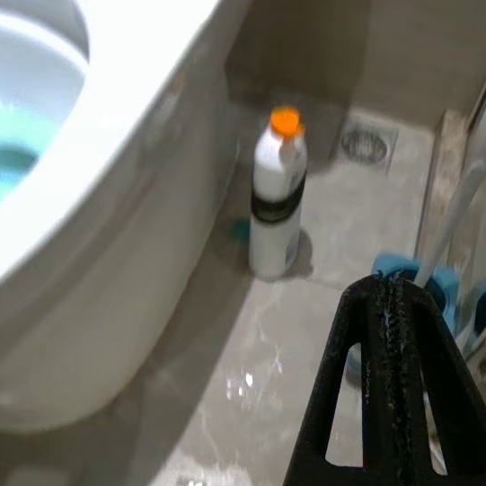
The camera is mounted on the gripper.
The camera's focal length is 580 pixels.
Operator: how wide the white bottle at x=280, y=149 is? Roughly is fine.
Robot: Probably around 6 centimetres.
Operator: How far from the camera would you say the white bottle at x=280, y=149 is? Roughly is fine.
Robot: I'd estimate 63 centimetres.
